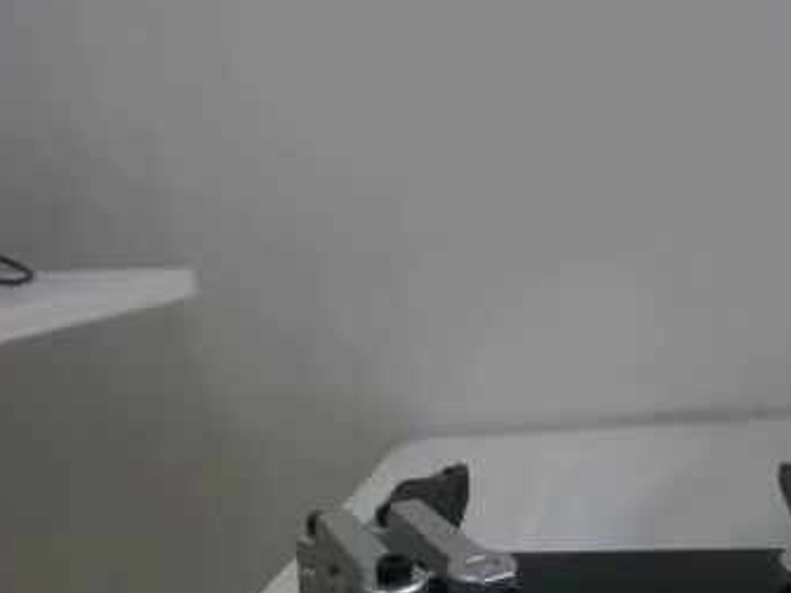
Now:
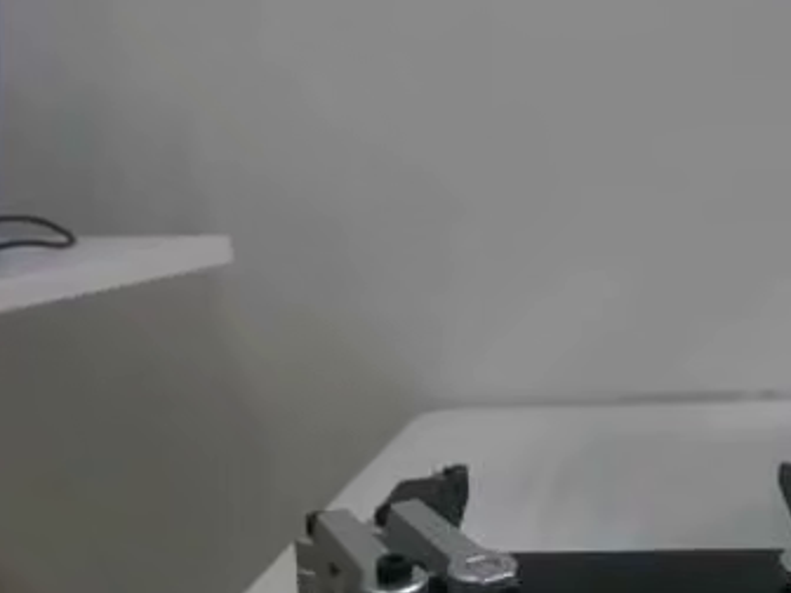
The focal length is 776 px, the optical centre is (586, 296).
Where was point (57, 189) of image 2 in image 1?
[21, 223]
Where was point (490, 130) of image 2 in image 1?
[465, 151]
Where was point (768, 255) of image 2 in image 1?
[753, 270]
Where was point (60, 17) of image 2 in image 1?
[20, 48]
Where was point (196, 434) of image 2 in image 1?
[171, 471]
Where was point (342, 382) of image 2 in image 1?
[320, 413]
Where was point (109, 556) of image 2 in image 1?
out of view
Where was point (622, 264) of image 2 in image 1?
[604, 284]
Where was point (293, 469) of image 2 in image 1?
[272, 505]
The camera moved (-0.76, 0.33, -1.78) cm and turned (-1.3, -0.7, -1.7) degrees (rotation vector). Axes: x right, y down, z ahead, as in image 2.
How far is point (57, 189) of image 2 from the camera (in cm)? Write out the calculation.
In image 1: (21, 223)
Lens distortion: small
Corrected for the turn = (21, 223) rotated by (1.3, 0.7, 1.7) degrees = (37, 189)
Parallax in x = 37 − 57 = -20 px
Pixels from centre = 37 − 586 = -549 px
Depth = (focal length × move right − pixels from centre × move ahead) / parallax = (776 × (-0.76) − (-549) × (-1.78)) / (-20) = (-589.76 − 977.22) / (-20) = -1566.98 / (-20) = 78.3 cm
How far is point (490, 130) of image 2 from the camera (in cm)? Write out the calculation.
In image 1: (465, 151)
Lens distortion: small
Corrected for the turn = (465, 151) rotated by (1.3, 0.7, 1.7) degrees = (479, 130)
Parallax in x = 479 − 490 = -11 px
Pixels from centre = 479 − 586 = -107 px
Depth = (focal length × move right − pixels from centre × move ahead) / parallax = (776 × (-0.76) − (-107) × (-1.78)) / (-11) = (-589.76 − 190.46) / (-11) = -780.22 / (-11) = 70.9 cm
